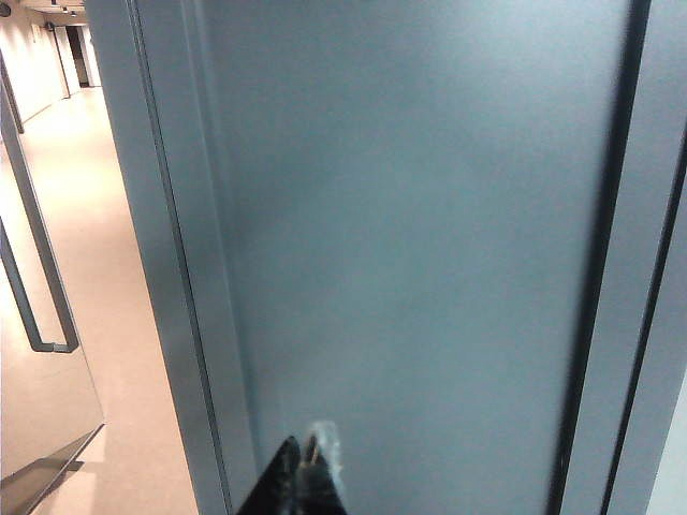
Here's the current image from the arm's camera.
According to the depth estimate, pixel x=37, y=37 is 483.2 cm from the camera.
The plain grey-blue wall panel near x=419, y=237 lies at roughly 27.8 cm from the camera.
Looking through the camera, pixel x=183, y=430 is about 33.9 cm away.
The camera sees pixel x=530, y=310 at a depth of 29.1 cm.
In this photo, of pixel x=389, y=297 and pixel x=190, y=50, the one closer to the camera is pixel x=190, y=50.
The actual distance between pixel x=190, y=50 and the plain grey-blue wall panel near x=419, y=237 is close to 15.4 cm.
